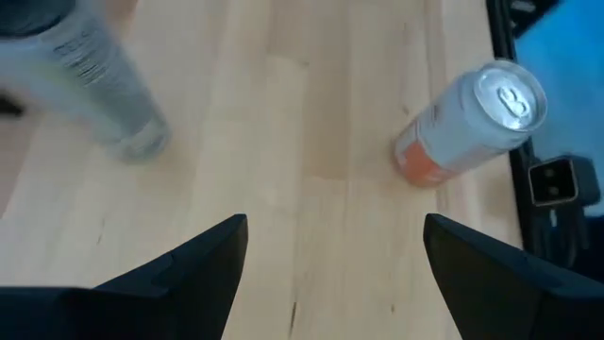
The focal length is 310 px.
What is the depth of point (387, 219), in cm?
29.1
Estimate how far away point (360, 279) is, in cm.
27.1
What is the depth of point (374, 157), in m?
0.309
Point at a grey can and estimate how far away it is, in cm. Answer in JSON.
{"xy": [99, 80], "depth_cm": 16.7}
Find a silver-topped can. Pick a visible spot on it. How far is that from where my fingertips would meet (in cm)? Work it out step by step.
Where the fingertips would meet: pixel (333, 226), depth ≈ 11.0 cm
Silver-topped can: pixel (468, 120), depth ≈ 20.5 cm
Forward = object depth - fingertip depth = 20.5 - 11.0 = 9.5 cm
Right of the fingertips ≈ 10.1 cm
Down from the fingertips ≈ -5.5 cm
Total distance = sqrt(forward^2 + right^2 + down^2) = sqrt(9.5^2 + 10.1^2 + (-5.5)^2) = 14.9 cm
